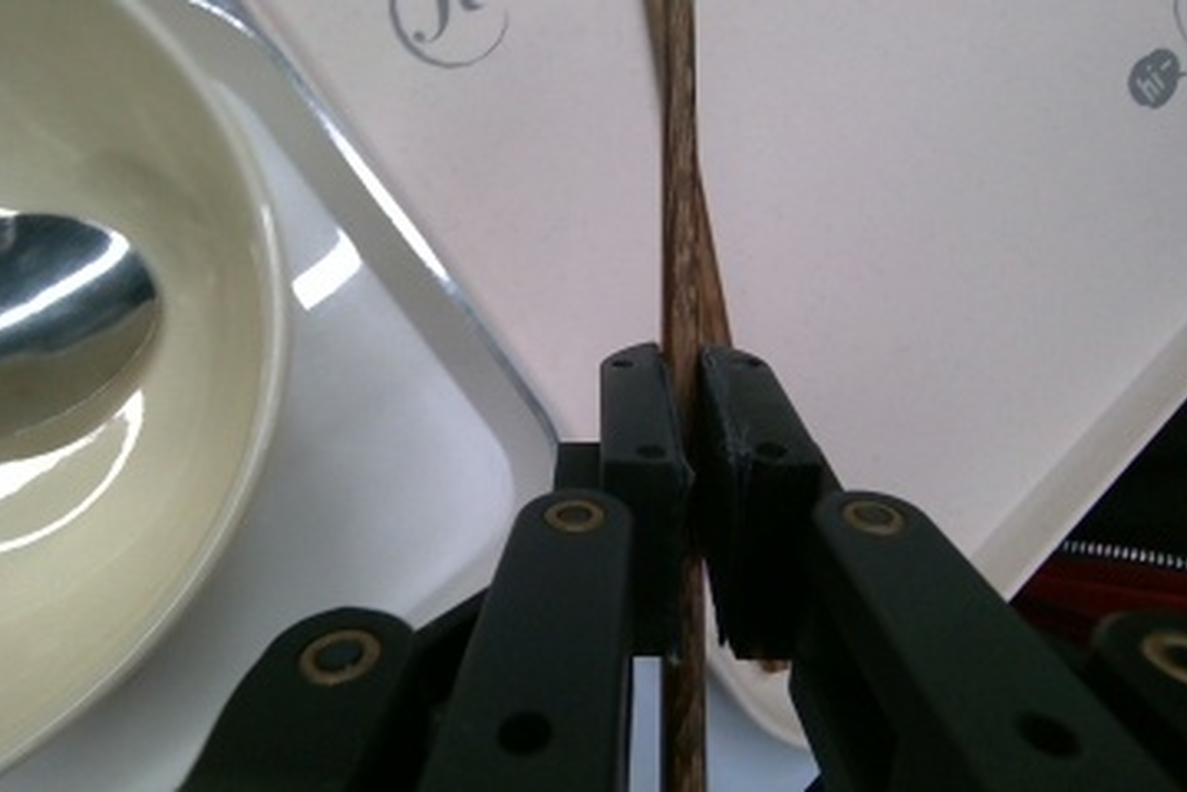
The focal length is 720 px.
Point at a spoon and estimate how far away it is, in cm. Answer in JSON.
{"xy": [31, 288], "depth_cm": 12.1}
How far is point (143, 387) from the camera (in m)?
0.14
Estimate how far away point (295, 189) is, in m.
0.16
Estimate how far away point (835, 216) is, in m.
0.21
